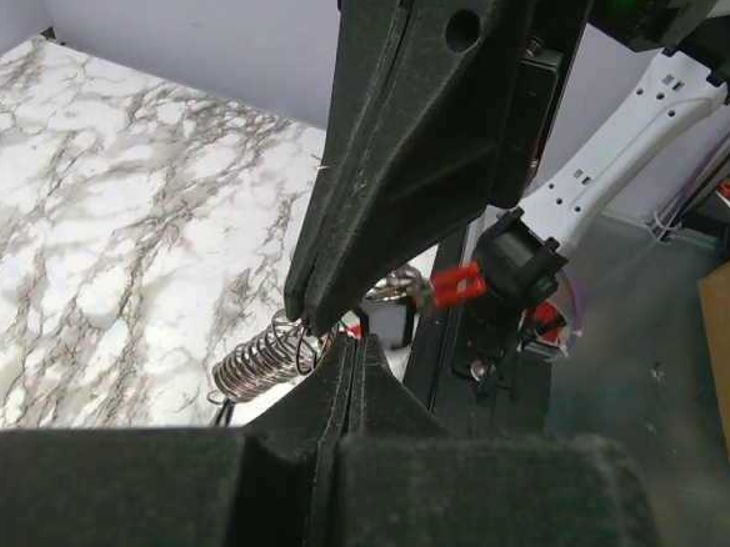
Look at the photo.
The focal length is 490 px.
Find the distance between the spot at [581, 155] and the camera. 17.9 inches
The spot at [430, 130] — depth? 5.2 inches
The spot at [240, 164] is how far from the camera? 27.2 inches
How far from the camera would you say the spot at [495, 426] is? 19.8 inches
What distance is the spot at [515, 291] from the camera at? 18.9 inches
